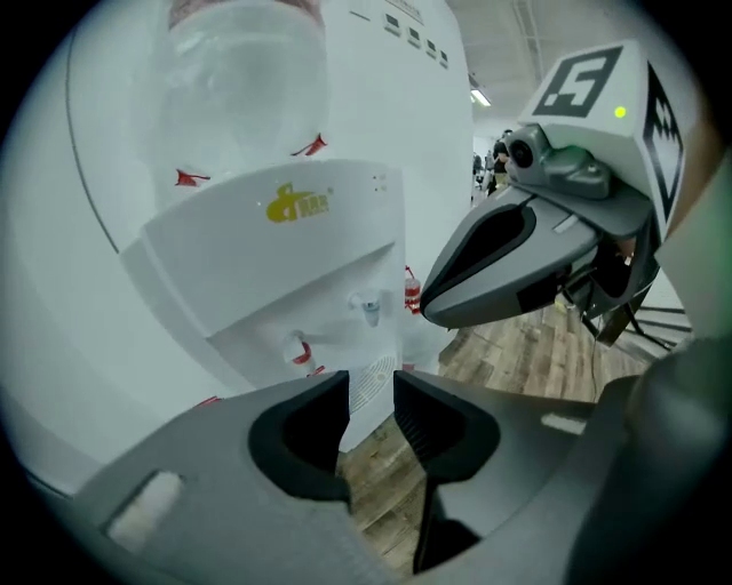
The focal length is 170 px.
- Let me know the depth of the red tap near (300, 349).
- about 0.174 meters
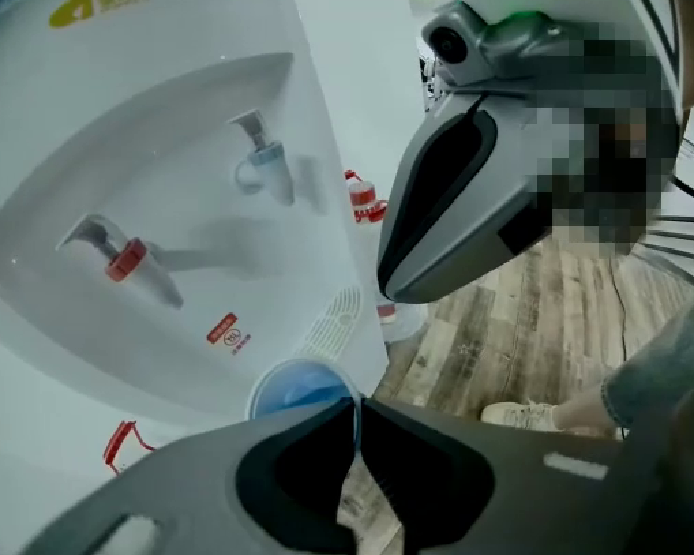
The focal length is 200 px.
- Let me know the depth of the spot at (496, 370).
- about 0.545 meters
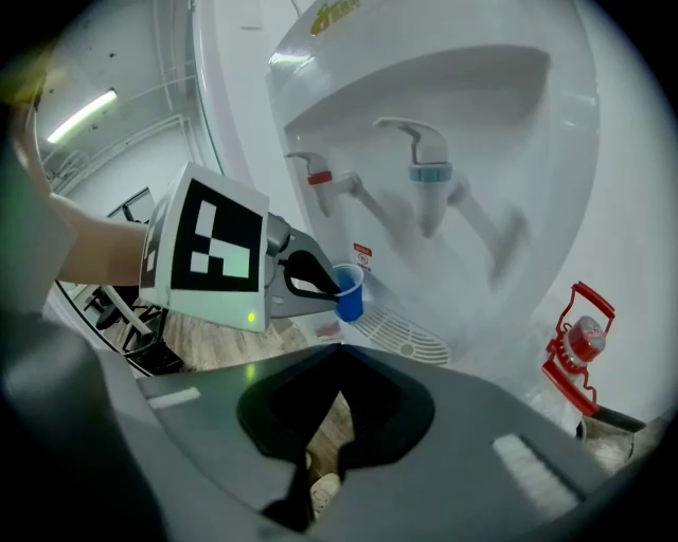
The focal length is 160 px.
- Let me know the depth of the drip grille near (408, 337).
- about 0.223 meters
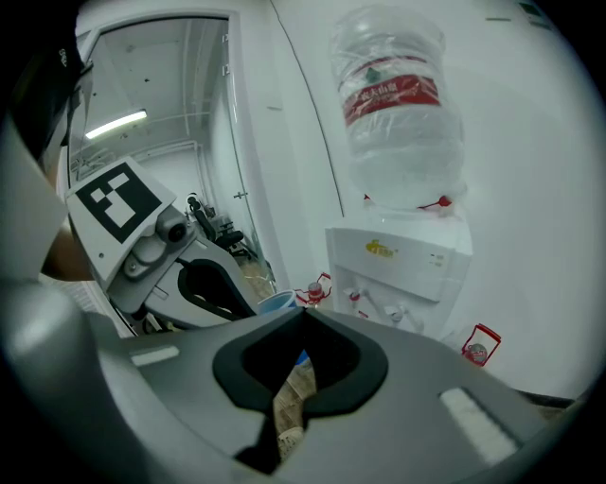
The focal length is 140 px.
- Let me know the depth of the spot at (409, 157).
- about 0.191 meters
